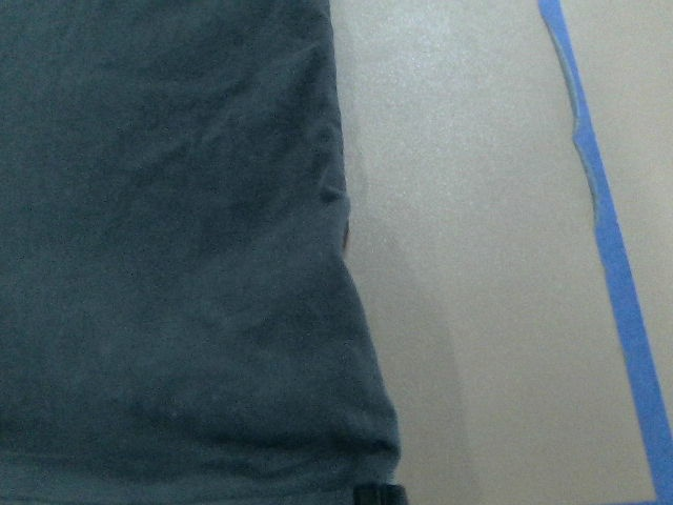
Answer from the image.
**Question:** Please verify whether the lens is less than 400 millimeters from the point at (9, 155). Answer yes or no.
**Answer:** yes

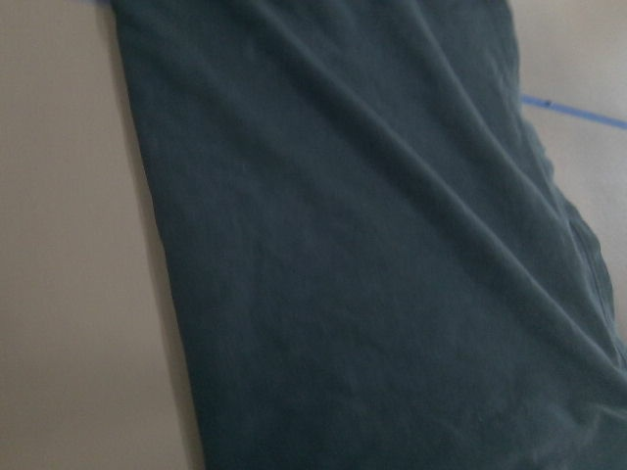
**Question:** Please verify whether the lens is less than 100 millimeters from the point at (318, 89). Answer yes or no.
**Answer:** no

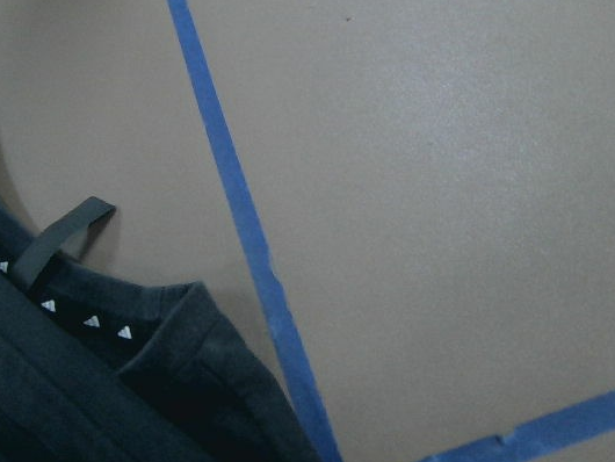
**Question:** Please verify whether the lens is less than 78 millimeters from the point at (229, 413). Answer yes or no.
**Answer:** no

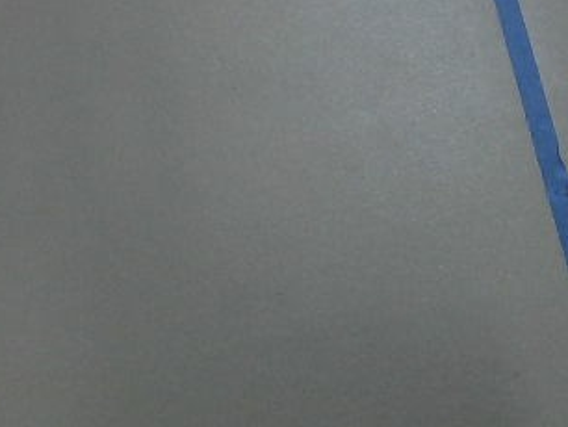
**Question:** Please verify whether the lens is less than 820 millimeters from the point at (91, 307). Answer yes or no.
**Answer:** yes

